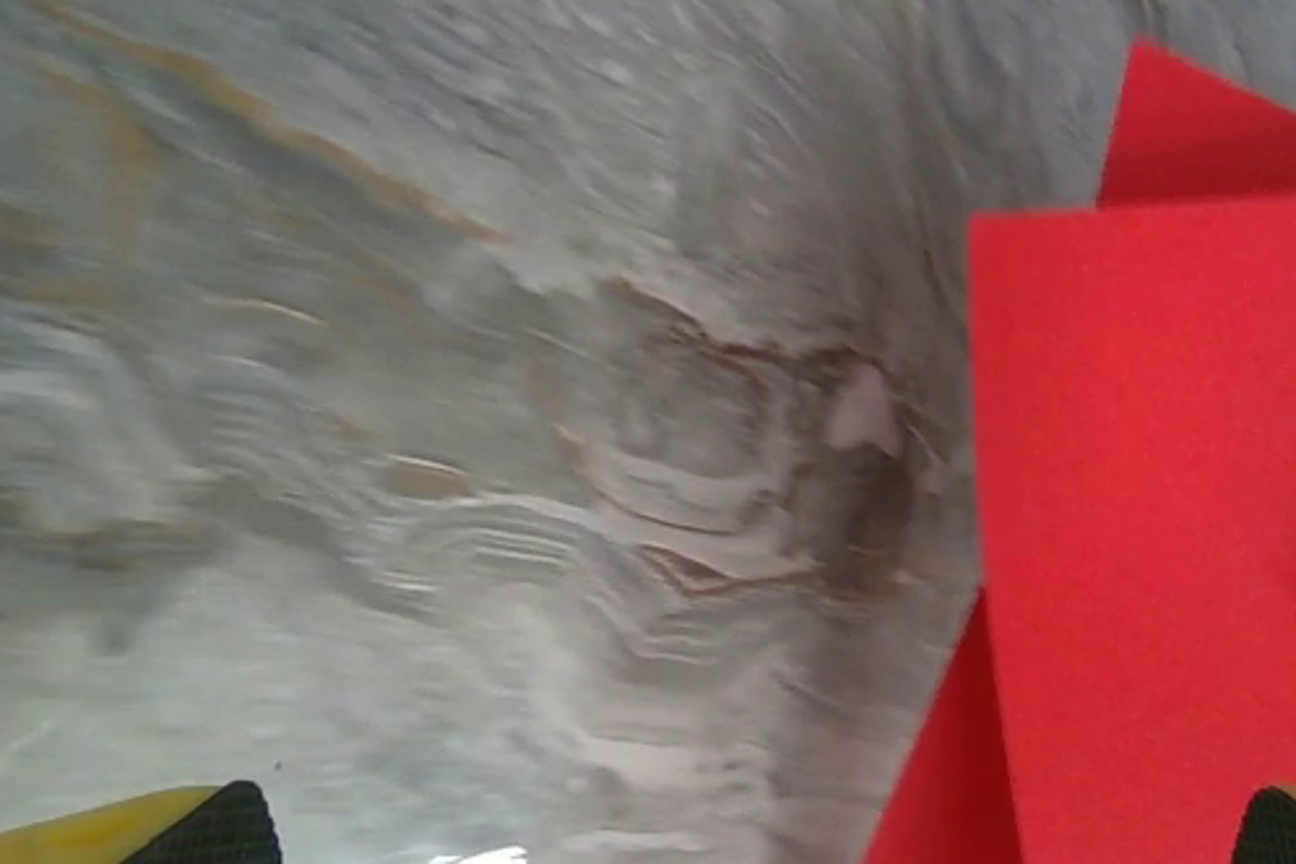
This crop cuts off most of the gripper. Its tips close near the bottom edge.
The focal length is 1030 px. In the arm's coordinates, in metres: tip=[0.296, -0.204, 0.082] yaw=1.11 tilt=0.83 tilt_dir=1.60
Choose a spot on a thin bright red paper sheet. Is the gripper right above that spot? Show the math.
Thin bright red paper sheet: at (1250, 365)
Spot straight below the gripper: (409, 679)
Error right in the picture ~ 0.098 m
Error up in the picture ~ 0.043 m
Picture right, in the arm's axes = (cos(yaw), sin(yaw)) = (cos(1.11), sin(1.11)) = (0.445, 0.896)
Picture up, in the arm's axes = (-sin(yaw), cos(yaw)) = (-0.896, 0.445)
Move = error right * picture right + error up * picture up = 0.098 * (0.445, 0.896) + 0.043 * (-0.896, 0.445) = (0.005, 0.107) m
New position = tip + move = (0.296, -0.204) + (0.005, 0.107) = (0.301, -0.097) m
Length of the move = sqrt(0.005**2 + 0.107**2) = 0.107 m
Lined up (within 0.02 m)? 0.107 >= 0.02, so no
